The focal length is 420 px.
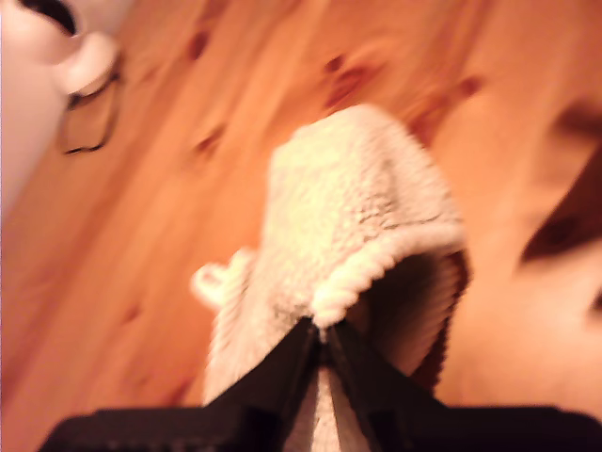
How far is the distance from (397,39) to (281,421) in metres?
0.285

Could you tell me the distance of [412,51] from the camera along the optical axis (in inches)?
11.22

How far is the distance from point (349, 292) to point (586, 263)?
123 mm

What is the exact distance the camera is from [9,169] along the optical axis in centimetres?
53.1

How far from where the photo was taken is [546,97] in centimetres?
22.3

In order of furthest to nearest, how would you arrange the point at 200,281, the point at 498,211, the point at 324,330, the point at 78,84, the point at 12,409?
the point at 78,84
the point at 12,409
the point at 200,281
the point at 498,211
the point at 324,330

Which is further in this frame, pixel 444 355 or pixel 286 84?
pixel 286 84

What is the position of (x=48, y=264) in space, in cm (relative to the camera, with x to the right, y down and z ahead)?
(-26.5, 3.0, 43.1)

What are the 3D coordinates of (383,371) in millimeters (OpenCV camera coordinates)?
(16, 30, 93)

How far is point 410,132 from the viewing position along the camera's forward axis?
0.261m

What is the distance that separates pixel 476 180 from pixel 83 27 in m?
0.499

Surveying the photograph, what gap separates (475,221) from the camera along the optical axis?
0.217 m

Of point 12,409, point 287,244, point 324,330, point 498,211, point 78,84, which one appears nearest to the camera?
point 324,330

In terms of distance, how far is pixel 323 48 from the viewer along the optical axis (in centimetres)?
33.6

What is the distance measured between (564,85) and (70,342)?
1.307ft

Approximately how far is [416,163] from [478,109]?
7.4 cm

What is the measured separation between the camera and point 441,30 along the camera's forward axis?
0.278m

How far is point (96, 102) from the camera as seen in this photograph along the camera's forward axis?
521 mm

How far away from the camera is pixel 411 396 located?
8.2 centimetres

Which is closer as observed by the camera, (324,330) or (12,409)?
(324,330)

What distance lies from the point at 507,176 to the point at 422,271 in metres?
0.072

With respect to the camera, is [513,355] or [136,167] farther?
[136,167]

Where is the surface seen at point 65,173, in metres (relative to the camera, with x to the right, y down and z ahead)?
(-0.282, -0.070, 0.491)
